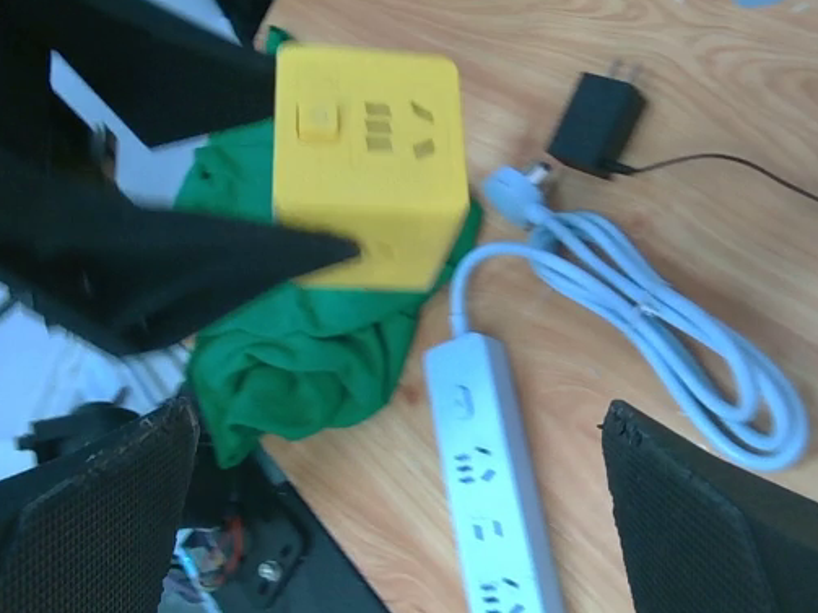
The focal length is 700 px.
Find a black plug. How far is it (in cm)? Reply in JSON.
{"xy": [602, 114], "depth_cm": 37.5}
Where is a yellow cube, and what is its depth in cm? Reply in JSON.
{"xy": [373, 184], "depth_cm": 20.8}
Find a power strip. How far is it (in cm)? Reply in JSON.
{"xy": [516, 604], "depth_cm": 35.8}
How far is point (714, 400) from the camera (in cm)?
32.5
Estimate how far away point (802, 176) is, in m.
0.333
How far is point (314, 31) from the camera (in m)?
0.574
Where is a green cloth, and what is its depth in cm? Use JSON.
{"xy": [296, 366], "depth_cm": 46.1}
